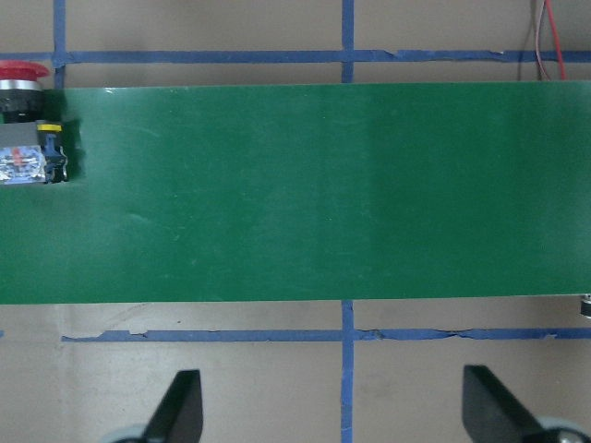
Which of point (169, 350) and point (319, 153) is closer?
point (319, 153)

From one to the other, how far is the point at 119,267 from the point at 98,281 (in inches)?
0.72

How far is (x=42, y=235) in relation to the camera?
30.3 cm

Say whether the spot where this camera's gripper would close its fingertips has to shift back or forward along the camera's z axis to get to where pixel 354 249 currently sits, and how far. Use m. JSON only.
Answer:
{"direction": "forward", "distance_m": 0.142}

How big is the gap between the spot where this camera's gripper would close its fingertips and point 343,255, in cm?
14.8

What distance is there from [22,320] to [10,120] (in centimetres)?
18.5

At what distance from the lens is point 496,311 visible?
37.8 centimetres

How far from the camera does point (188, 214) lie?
30.2cm

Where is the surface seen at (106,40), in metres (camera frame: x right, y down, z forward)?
(-0.161, -0.154, 0.362)

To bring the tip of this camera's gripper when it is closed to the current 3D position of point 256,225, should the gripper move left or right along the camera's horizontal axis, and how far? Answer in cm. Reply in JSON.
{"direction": "left", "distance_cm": 4.1}

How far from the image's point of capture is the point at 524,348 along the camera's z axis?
0.381m

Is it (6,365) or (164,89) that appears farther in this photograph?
(6,365)

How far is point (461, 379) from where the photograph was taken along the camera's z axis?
15.07 inches

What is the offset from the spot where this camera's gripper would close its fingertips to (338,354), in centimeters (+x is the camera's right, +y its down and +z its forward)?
(2.5, 6.1, 22.1)

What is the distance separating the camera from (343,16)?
36.1 centimetres

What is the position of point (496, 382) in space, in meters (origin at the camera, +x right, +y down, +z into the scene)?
(0.060, 0.049, 0.129)

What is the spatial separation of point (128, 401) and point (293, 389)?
0.484 ft

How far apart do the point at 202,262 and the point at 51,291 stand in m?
0.109

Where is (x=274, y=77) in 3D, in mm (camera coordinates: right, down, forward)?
(-19, -123, 365)

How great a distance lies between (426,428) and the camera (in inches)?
15.19

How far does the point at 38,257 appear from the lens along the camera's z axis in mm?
303

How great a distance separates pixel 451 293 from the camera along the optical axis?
0.991 ft

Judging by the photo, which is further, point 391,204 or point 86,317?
point 86,317

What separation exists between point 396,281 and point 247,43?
231 mm

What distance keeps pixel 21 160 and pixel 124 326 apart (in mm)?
165
